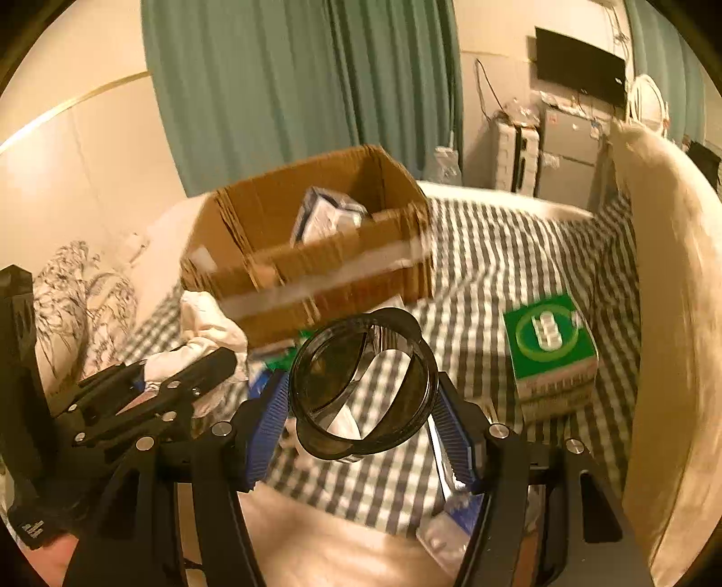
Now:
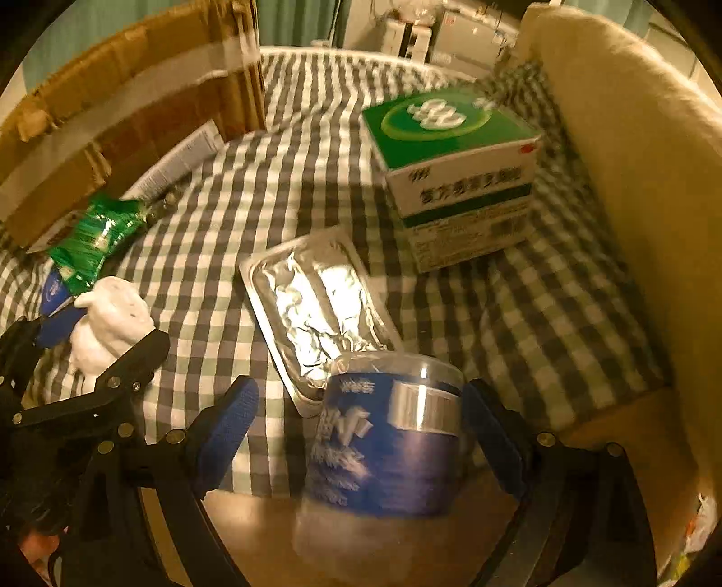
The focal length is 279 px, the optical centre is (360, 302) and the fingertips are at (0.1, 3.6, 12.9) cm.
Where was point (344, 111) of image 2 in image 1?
[486, 279]
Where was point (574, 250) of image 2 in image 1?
[615, 413]
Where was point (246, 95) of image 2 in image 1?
[422, 275]
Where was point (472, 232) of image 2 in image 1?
[558, 403]
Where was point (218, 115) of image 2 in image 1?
[401, 289]
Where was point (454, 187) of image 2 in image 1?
[548, 386]
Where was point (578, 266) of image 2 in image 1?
[614, 425]
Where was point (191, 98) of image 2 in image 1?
[386, 278]
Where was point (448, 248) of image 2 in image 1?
[543, 410]
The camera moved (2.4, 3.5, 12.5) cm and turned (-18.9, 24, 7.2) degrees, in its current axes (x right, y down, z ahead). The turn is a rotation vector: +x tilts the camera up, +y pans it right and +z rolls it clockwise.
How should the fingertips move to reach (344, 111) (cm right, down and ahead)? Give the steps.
In image 1: (486, 279)
Lens distortion: too large to triangulate
Depth ≈ 24.2 cm
Right of the camera ≈ -1.7 cm
Down from the camera ≈ -20.0 cm
Offset = (right, down, depth) − fingertips = (-1.7, -20.0, 24.2) − (0.1, 3.6, 12.9) = (-1.8, -23.6, 11.3) cm
Is that point where the fingertips would close? no
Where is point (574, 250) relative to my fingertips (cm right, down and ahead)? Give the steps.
In image 1: (615, 413)
Lens distortion: too large to triangulate
Depth ≈ 12.2 cm
Right of the camera ≈ 12.1 cm
Down from the camera ≈ -2.9 cm
Offset = (right, down, depth) − fingertips = (12.1, -2.9, 12.2) − (0.1, 3.6, 12.9) = (12.0, -6.5, -0.7) cm
Is that point where the fingertips would close? no
